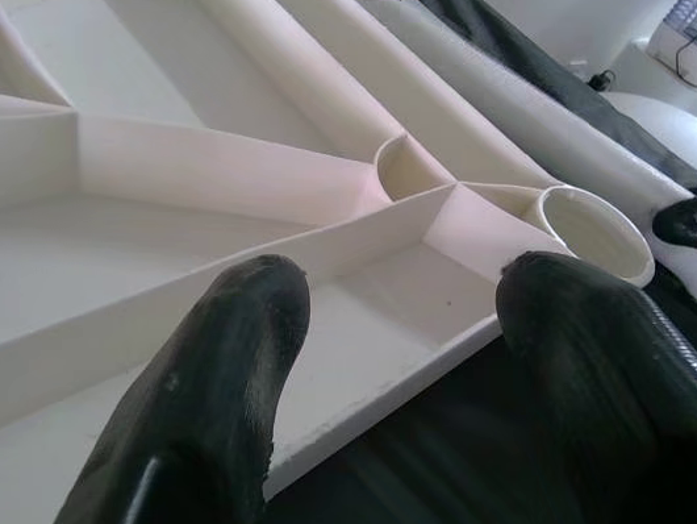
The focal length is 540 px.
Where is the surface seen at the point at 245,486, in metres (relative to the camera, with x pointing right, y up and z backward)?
(-0.013, -0.027, -0.066)

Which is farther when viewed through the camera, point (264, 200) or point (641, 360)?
point (264, 200)

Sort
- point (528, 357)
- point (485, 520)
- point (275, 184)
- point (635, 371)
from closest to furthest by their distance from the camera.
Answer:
point (635, 371), point (528, 357), point (485, 520), point (275, 184)

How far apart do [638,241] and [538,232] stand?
0.204ft

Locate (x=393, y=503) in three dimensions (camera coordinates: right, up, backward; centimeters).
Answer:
(1.3, -6.9, -15.3)

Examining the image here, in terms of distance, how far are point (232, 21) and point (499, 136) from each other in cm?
15.2

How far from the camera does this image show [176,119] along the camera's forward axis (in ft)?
0.749

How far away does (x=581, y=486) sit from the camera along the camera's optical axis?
0.229 feet

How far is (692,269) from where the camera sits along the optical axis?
10.47 inches

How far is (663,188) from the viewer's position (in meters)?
0.268

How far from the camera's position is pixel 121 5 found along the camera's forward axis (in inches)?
10.69

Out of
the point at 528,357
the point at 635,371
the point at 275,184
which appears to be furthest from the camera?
the point at 275,184

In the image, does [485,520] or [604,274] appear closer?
[604,274]

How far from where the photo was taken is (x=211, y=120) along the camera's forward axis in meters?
0.236

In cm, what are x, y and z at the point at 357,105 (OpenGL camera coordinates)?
(0.4, 7.1, -24.1)

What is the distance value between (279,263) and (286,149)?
12.0 cm

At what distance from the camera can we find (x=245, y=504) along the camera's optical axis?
0.218 ft

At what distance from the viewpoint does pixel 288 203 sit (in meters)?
0.215

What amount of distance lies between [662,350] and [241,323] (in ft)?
0.172

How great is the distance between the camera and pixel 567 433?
7.2cm

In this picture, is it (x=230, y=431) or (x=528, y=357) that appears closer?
(x=230, y=431)

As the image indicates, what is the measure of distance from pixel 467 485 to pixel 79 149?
171 millimetres

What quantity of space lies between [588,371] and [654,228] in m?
0.242
